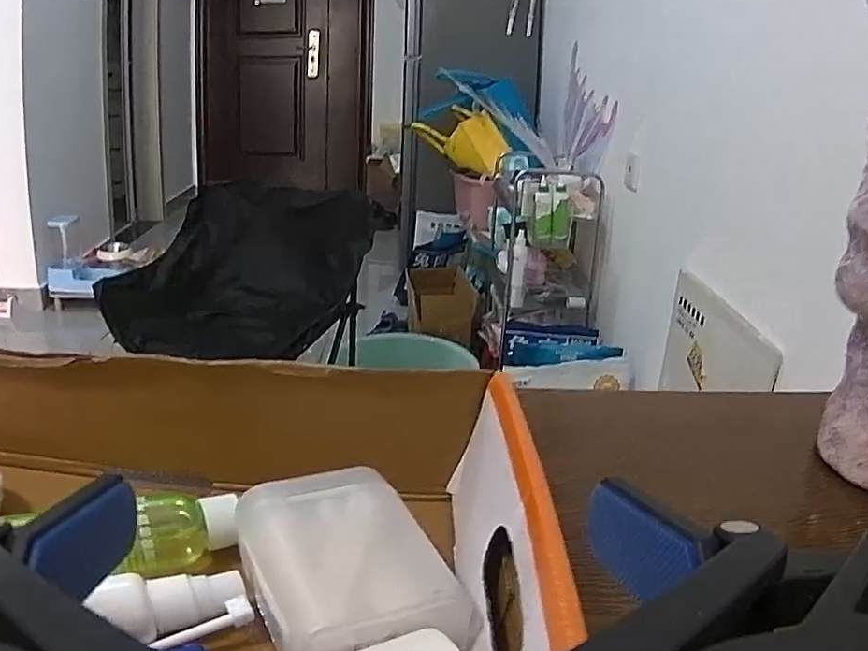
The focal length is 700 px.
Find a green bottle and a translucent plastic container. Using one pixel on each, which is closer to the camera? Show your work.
Green bottle: at (178, 531), depth ≈ 26.7 cm
Translucent plastic container: at (344, 573), depth ≈ 22.9 cm
Compare the depths: 22.9 < 26.7
Closer: translucent plastic container
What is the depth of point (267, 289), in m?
1.622
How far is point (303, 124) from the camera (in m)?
4.557
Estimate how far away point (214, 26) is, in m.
4.344
